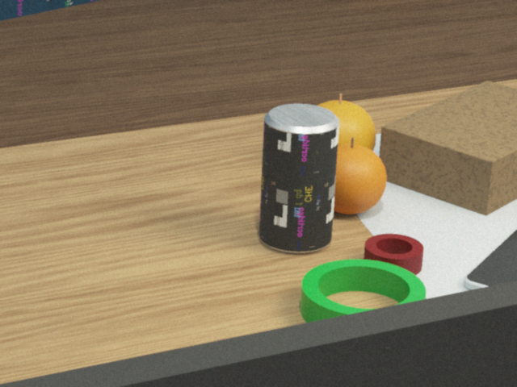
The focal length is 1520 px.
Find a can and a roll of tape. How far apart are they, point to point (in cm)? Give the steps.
Can: pixel (298, 178), depth ≈ 132.0 cm
Roll of tape: pixel (396, 251), depth ≈ 135.2 cm
Gap across the image ≈ 10.9 cm
Depth gap = 135.2 − 132.0 = 3.2 cm
Total distance = √(gap across the image² + depth gap²) = √(10.9² + 3.2²) = 11.4 cm
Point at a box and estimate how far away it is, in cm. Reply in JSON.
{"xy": [458, 149], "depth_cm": 144.7}
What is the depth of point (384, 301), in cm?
127.8
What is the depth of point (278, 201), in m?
1.33
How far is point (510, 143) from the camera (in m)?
1.47
